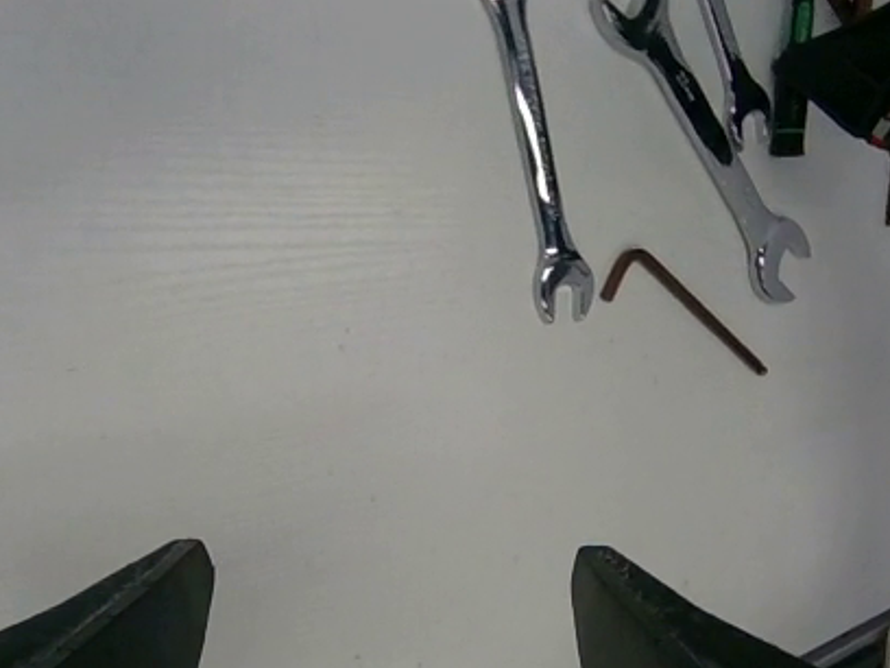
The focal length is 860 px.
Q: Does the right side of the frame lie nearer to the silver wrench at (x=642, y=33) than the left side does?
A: yes
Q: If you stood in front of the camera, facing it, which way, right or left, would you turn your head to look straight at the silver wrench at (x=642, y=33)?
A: left
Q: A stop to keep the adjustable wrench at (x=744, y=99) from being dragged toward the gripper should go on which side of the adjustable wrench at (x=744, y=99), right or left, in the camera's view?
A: left
